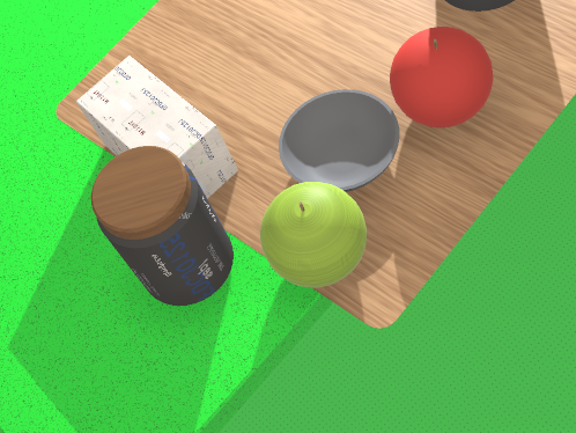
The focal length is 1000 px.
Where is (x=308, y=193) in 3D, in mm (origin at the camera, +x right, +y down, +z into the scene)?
(15, -17, 765)

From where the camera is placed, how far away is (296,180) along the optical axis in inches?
32.73

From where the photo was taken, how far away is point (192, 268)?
77.6 cm

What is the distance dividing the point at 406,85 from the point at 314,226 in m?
0.15

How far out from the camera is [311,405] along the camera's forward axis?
5.448 ft

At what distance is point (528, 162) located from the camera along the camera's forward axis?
1798 mm

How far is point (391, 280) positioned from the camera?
797 millimetres

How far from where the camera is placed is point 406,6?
93.3 cm

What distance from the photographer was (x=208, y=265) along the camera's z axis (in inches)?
31.11

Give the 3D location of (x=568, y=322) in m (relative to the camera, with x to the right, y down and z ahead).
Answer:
(0.449, 0.169, 1.637)

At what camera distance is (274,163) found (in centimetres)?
87.7

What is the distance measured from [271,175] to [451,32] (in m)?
0.19

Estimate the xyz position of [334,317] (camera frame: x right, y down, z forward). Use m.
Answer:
(0.080, 0.174, 1.730)

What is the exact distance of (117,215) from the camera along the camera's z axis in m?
0.73
